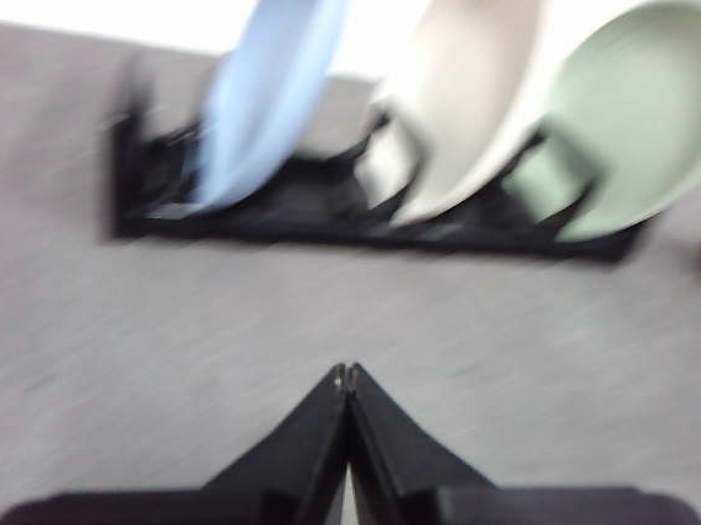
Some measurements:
Operator: Along the camera's depth axis, how much farther is pixel 69,475 than pixel 419,523? Measure in cm. Tell me briefly.
Robot: 16.7 cm, approximately.
Operator: How much farther from the viewer is pixel 680,225 than pixel 419,275? Measure in cm. Answer in a sentence.
Robot: It's 17.2 cm farther away.
Operator: For pixel 604,90 and pixel 381,455, how much farther from the camera is the first? Measure in cm. Tell me briefly.
Robot: Just about 40.1 cm.
Operator: How far into the scene is pixel 573,174, counting from the camera? Measure in cm. Tell me briefly.
Robot: 43.9 cm from the camera.
Operator: How far from pixel 604,90 is pixel 573,174? Measure in cm. Answer in a sentence.
Robot: That's roughly 10.4 cm.
